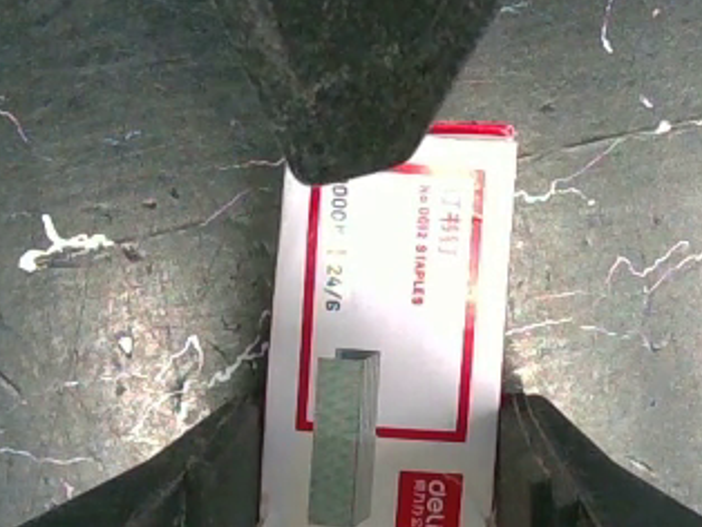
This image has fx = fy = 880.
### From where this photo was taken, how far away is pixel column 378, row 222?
136mm

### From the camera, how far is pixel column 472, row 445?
135mm

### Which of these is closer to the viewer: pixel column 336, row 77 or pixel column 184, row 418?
pixel column 336, row 77

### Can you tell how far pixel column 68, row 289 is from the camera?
155mm

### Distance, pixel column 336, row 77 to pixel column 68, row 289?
89mm

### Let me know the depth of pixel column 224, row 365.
155mm

